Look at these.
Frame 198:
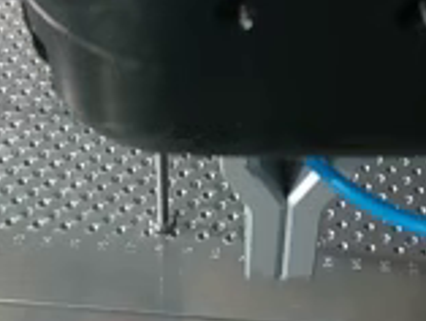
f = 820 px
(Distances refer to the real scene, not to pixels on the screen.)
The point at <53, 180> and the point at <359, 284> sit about twenty-four centimetres from each other.
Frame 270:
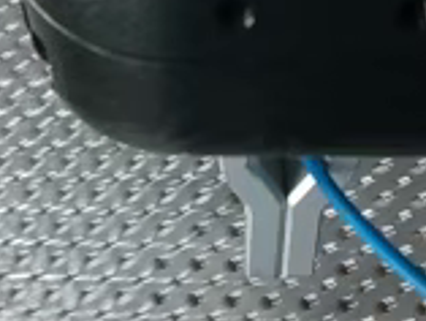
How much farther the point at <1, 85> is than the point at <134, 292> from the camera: seven centimetres.
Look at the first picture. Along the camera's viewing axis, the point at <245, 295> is fifty-five centimetres out.
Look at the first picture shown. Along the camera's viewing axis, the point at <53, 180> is sixty-two centimetres out.
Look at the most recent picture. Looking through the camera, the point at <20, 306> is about forty-five centimetres away.
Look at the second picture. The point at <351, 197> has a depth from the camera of forty-five centimetres.
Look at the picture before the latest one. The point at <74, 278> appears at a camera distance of fifty-six centimetres.
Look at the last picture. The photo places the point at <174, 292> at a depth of forty-four centimetres.
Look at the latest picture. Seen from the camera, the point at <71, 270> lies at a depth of forty-five centimetres.
